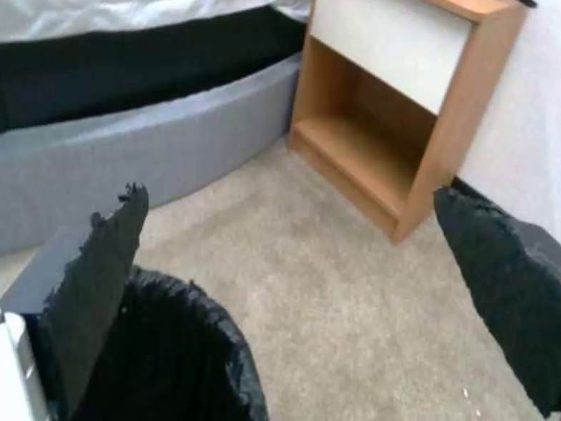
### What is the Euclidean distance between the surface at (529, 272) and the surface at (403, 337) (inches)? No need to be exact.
about 28 inches

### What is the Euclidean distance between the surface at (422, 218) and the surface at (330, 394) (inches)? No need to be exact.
about 20 inches

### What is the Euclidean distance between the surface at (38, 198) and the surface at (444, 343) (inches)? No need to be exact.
about 33 inches

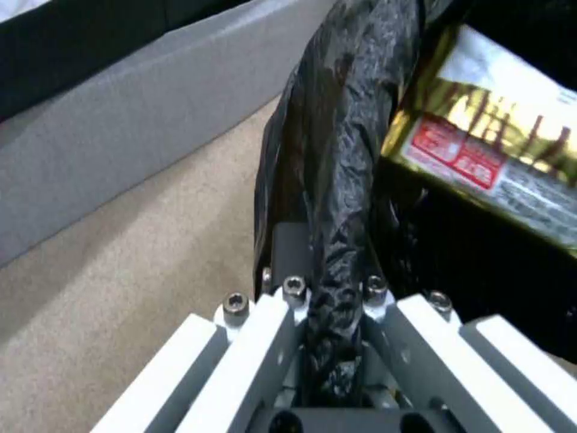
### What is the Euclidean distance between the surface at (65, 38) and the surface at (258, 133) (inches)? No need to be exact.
about 15 inches

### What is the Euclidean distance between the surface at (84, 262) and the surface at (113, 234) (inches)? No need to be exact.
about 2 inches

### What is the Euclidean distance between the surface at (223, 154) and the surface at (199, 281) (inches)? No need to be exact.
about 9 inches

